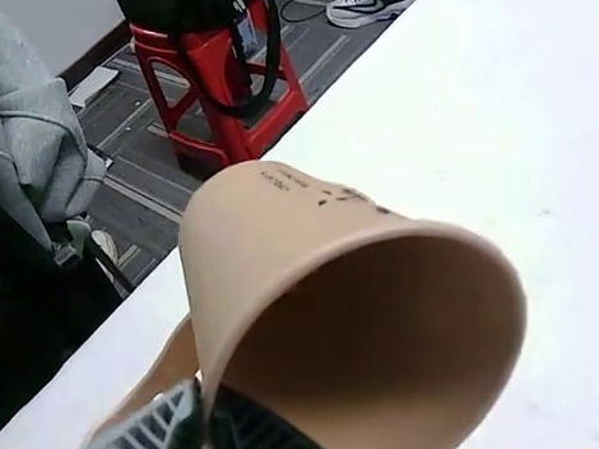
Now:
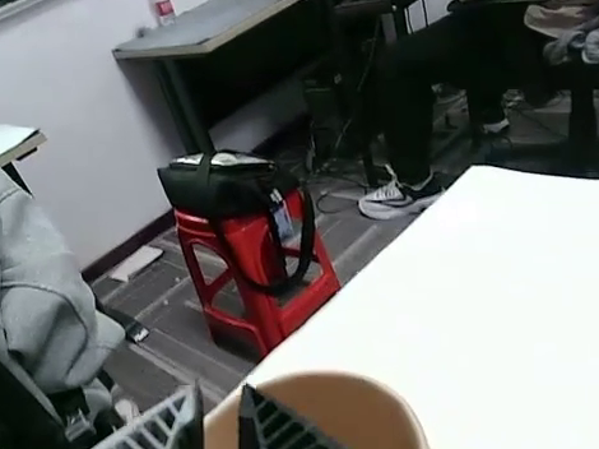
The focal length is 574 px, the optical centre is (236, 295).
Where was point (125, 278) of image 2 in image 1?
[82, 103]
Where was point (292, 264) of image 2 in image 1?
[257, 82]
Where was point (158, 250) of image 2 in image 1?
[114, 71]
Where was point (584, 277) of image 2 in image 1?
[540, 84]
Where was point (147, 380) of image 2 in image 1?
[119, 212]
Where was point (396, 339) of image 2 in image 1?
[365, 153]
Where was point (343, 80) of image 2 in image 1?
out of view
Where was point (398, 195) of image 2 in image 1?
[368, 0]
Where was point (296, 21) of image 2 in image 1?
out of view
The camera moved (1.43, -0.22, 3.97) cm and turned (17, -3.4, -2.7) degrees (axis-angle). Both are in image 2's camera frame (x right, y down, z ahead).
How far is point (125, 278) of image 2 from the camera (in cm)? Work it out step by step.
In image 1: (82, 103)
Lens distortion: small
With the camera's turn undone = (82, 103) rotated by (-17, 3.4, 2.7) degrees = (130, 276)
Shift in x = 130 − 125 = 5 px, too small to triangulate
Depth by eye ≈ 217.8 cm
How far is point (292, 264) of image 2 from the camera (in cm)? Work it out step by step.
In image 1: (257, 82)
Lens distortion: small
With the camera's turn undone = (257, 82) rotated by (-17, 3.4, 2.7) degrees = (295, 263)
Shift in x = 295 − 292 = 3 px, too small to triangulate
Depth by eye ≈ 167.9 cm
